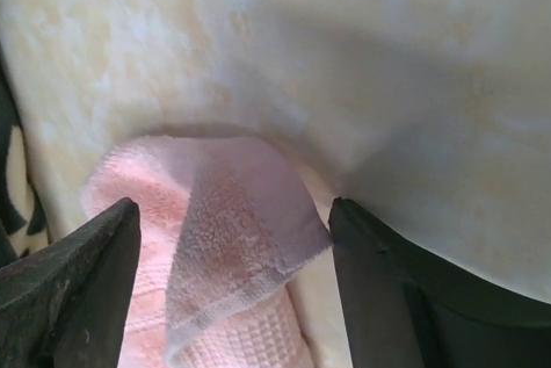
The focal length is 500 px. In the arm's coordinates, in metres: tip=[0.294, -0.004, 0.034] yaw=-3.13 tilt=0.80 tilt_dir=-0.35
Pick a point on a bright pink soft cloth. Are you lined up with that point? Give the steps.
Bright pink soft cloth: at (216, 354)
Going straight down, the gripper lands at: (238, 207)
Offset right in the image: about -0.002 m
Offset up in the image: about -0.065 m
Image right, in the arm's axes = (cos(yaw), sin(yaw)) = (cos(-3.13), sin(-3.13)) = (-1.000, -0.012)
Image up, in the arm's axes = (-sin(yaw), cos(yaw)) = (0.012, -1.000)
Move = offset right * image right + offset up * image up = -0.002 * (-1.000, -0.012) + (-0.065) * (0.012, -1.000) = (0.001, 0.065) m
New position = tip + move = (0.294, -0.004) + (0.001, 0.065) = (0.295, 0.061) m
Distance to move = sqrt(0.001^2 + 0.065^2) = 0.065 m
Lined up (within 0.02 m)? 0.065 >= 0.02, so no
